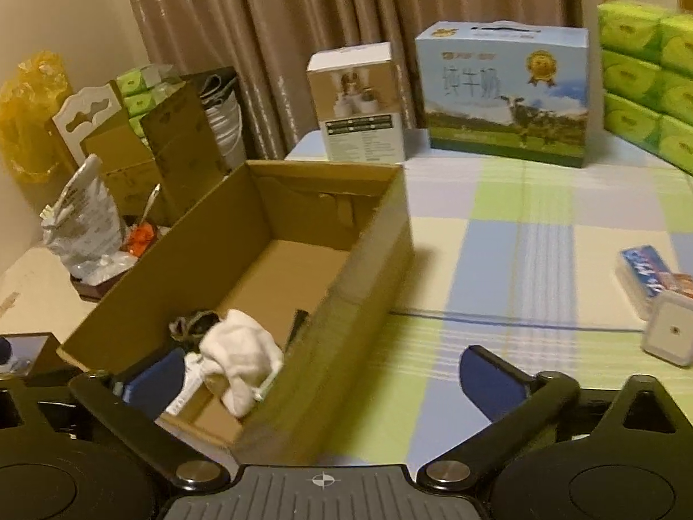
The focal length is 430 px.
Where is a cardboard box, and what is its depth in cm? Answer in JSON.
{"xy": [287, 236], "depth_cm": 59.6}
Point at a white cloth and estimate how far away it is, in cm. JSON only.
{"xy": [239, 352], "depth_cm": 38.8}
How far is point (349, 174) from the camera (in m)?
0.48
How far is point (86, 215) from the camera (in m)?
1.10
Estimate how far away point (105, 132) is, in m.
1.14
